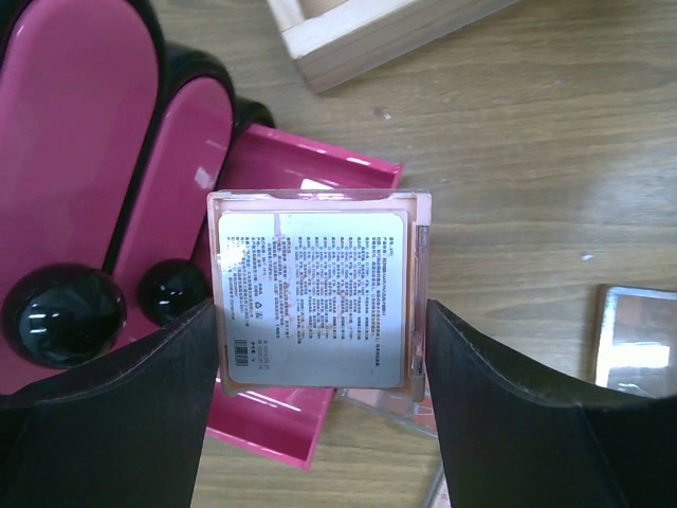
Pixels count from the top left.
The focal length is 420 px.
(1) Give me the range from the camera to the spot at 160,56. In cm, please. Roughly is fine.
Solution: Somewhere near 13 cm.
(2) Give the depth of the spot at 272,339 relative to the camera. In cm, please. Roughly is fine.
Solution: Roughly 14 cm from the viewpoint.
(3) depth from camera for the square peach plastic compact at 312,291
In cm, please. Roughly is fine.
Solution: 13 cm.
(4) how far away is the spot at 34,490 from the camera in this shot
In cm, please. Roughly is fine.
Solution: Depth: 6 cm.
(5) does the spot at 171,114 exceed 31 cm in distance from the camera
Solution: no
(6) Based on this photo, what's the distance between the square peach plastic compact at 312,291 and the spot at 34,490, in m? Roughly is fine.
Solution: That's roughly 0.09 m.
